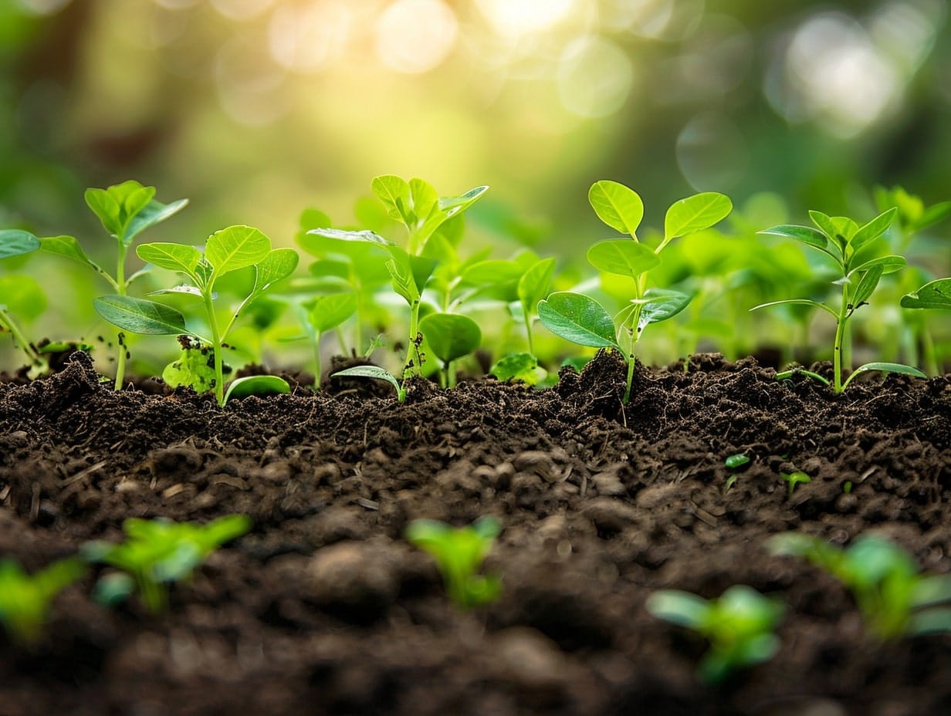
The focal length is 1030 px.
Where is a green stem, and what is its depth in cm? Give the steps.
Pixel: (119, 335)
Endpoints: (121, 241), (121, 388)
Apparent span = 388 - 241 = 147 px
Actual span ≈ 5.1 cm
Depth = focal length · actual span / apparent span = 1030 · 5.1 / 147 = 35.7 cm
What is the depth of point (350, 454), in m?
0.306
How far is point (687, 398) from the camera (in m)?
0.335
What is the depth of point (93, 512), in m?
0.280
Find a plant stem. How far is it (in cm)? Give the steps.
Pixel: (215, 345)
Endpoints: (208, 286), (222, 404)
Apparent span = √((222 - 208)² + (404 - 286)²) = 119 px
Actual span ≈ 3.9 cm
Depth = focal length · actual span / apparent span = 1030 · 3.9 / 119 = 33.8 cm
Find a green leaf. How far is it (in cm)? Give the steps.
Pixel: (140, 315)
Endpoints: (93, 303), (187, 329)
Apparent span = √((187 - 93)² + (329 - 303)²) = 98 px
Actual span ≈ 3.2 cm
Depth = focal length · actual span / apparent span = 1030 · 3.2 / 98 = 33.6 cm
